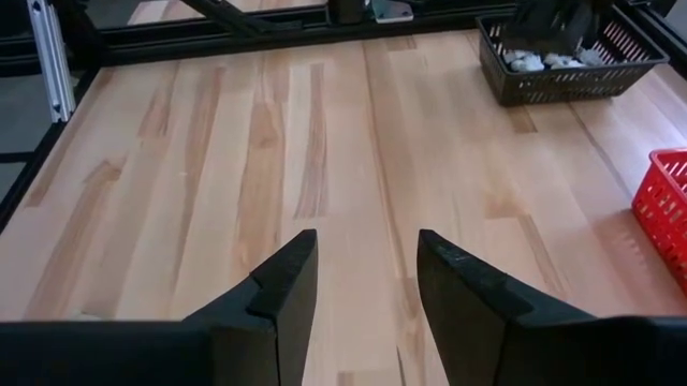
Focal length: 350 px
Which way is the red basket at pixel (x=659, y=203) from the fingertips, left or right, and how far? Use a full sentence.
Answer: To line the gripper up with the red basket at pixel (x=659, y=203), it needs to move 0.229 meters to the right.
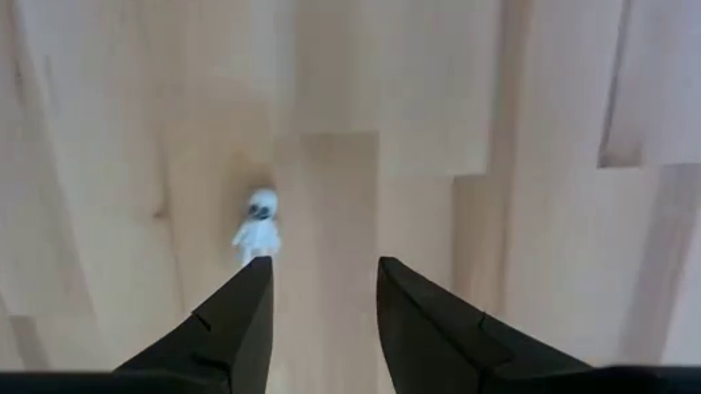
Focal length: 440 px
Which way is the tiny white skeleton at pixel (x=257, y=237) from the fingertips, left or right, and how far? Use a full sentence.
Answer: To line the gripper up with the tiny white skeleton at pixel (x=257, y=237), it needs to move 0.025 meters to the left.
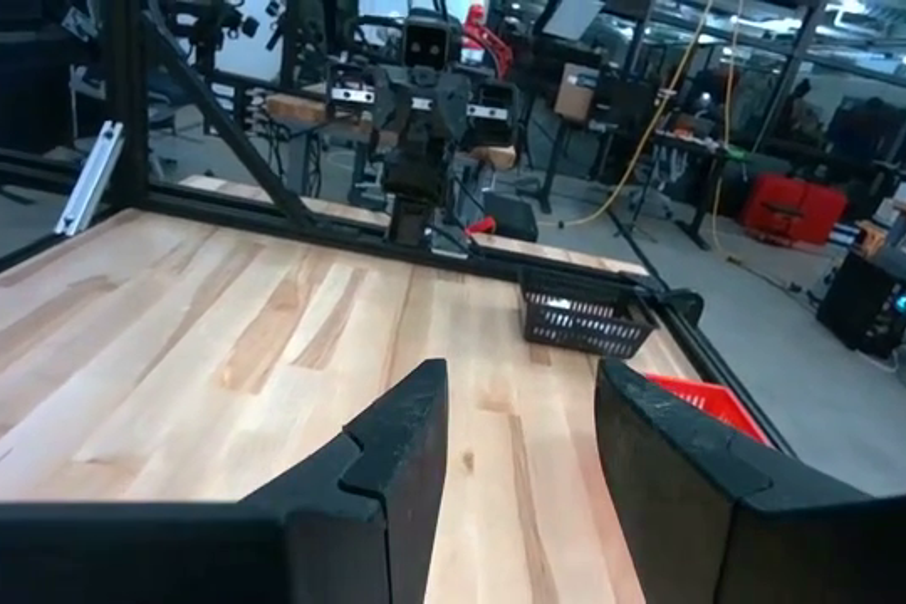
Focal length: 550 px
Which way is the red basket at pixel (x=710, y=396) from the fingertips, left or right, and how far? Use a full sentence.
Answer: To line the gripper up with the red basket at pixel (x=710, y=396), it needs to move 0.195 meters to the right.
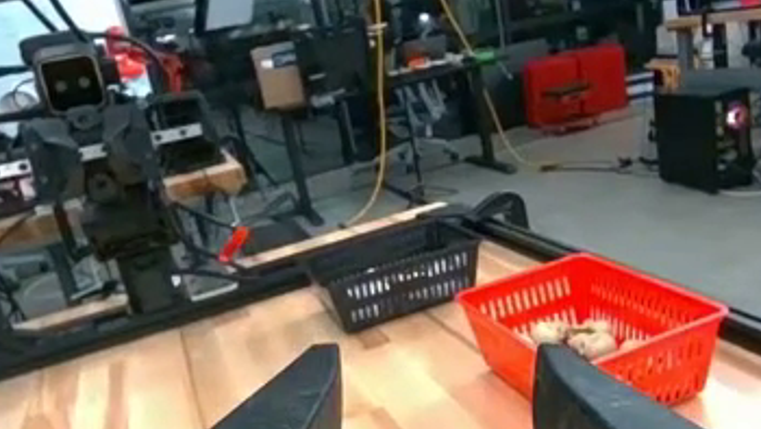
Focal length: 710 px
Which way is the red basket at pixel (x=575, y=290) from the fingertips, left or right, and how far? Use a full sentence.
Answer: To line the gripper up with the red basket at pixel (x=575, y=290), it needs to move 0.131 meters to the right.
